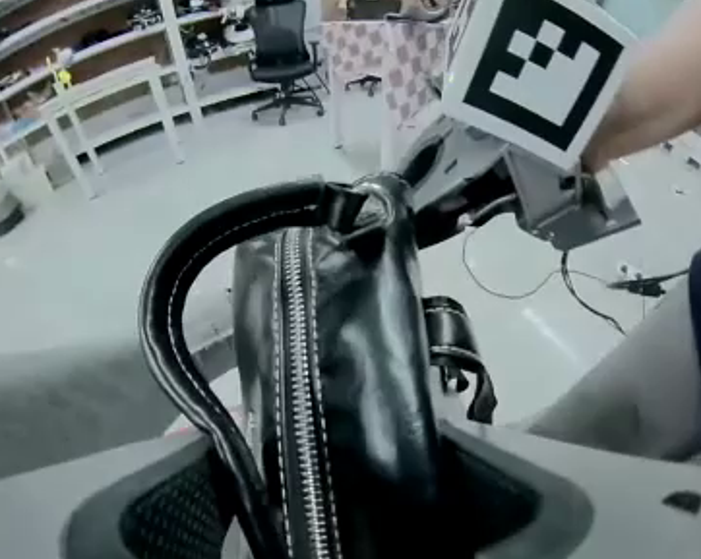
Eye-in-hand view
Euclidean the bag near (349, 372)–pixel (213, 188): 1834 mm
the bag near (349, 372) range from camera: 96 mm
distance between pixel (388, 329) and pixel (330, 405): 32 mm
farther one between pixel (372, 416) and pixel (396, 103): pixel (396, 103)
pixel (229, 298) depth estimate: 252 mm
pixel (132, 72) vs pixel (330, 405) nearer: pixel (330, 405)
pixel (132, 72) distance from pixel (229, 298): 2305 mm
